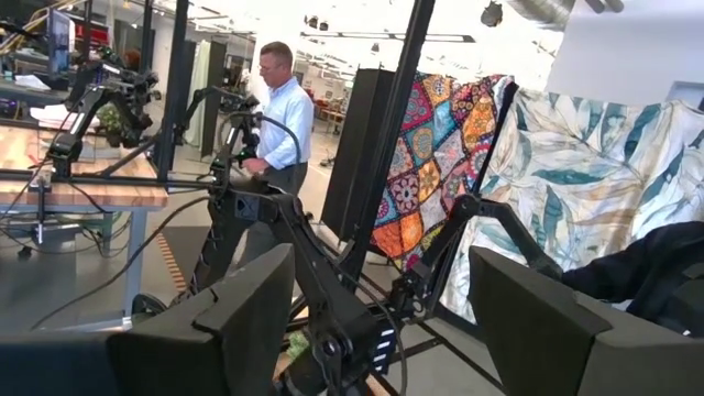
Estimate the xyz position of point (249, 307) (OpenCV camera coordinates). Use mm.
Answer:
(-20, 21, 69)

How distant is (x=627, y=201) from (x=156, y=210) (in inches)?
89.55

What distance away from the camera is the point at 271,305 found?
8.2 centimetres

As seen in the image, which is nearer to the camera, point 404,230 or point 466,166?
point 466,166

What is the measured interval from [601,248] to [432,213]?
4.047ft

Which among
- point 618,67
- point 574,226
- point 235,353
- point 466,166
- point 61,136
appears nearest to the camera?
point 235,353

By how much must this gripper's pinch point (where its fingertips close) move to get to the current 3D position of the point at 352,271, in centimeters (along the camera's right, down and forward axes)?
(-1.4, 14.3, 71.6)

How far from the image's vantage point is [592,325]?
6.1 centimetres

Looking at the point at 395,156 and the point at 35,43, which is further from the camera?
the point at 395,156

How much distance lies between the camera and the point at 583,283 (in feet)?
2.202

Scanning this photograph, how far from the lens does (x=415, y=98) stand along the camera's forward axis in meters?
3.240

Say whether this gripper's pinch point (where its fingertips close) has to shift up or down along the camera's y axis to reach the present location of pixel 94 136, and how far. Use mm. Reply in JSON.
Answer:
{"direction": "up", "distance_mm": 353}

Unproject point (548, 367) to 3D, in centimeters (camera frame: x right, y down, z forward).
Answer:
(3.9, 3.3, 7.0)

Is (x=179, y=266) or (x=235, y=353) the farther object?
(x=179, y=266)

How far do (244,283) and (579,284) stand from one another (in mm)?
764

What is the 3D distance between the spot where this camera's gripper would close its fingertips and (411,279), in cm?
91.6

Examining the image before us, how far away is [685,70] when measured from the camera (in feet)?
8.667

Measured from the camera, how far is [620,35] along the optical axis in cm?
294.9

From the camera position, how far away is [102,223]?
7.561 feet

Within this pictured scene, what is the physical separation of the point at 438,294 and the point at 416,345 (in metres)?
0.505

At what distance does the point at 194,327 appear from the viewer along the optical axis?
5.9 centimetres

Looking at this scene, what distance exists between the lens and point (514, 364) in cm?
8.2

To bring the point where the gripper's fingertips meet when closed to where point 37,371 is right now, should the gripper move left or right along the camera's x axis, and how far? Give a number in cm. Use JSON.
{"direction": "left", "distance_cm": 4.1}

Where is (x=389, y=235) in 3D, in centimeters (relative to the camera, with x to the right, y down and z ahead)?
(33.8, 33.0, 339.5)

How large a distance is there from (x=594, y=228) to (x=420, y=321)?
1298 millimetres

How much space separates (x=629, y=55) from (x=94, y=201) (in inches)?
149.39

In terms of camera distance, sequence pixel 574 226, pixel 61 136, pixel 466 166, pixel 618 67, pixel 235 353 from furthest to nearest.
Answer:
pixel 618 67
pixel 466 166
pixel 574 226
pixel 61 136
pixel 235 353
